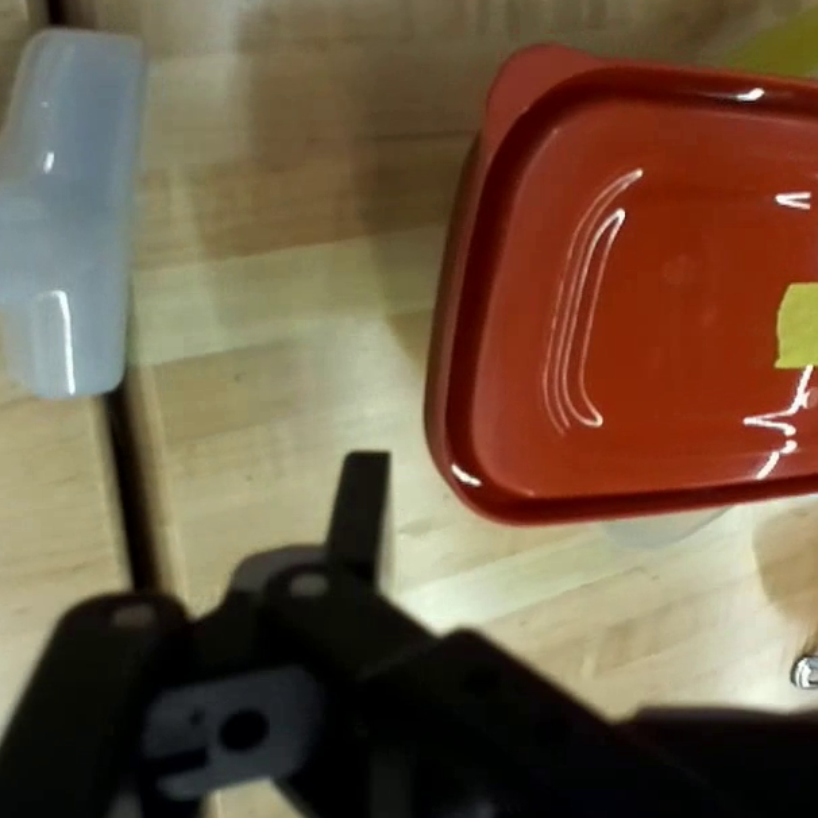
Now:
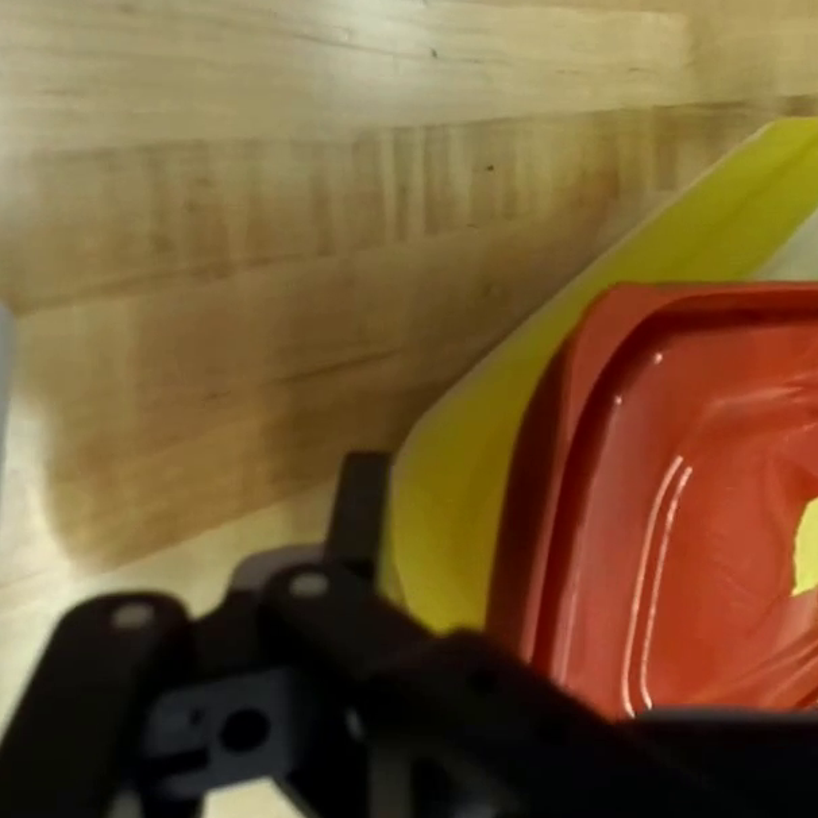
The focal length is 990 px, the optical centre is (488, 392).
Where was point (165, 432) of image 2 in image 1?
[273, 162]
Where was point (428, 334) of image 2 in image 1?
hidden
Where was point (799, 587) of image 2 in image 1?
[785, 362]
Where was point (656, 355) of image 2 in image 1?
[581, 112]
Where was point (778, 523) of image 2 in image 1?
[747, 293]
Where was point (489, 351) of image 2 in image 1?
hidden
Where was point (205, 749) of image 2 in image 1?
on the gripper
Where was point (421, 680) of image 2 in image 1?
on the gripper
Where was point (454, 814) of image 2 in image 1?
on the gripper
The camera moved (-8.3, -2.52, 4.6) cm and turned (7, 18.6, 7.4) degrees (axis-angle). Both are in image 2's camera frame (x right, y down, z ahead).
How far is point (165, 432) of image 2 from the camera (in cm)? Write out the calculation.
In image 1: (273, 162)
Lens distortion: small
Without the rotation = (273, 162) rotated by (-7, -18.6, -7.4) degrees = (-119, 319)
Parallax in x = -119 - 165 = -284 px
Pixels from centre = -119 - 488 = -607 px
Depth = (focal length * move right - pixels from centre * move ahead) / parallax = (990 * (-8.3) - (-607) * 4.6) / (-284) = (-8217 - (-2792.2)) / (-284) = -5424.8 / (-284) = 19.1 cm
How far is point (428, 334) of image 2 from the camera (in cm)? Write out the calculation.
In image 1: hidden, so can't triangulate
Depth: about 24.1 cm
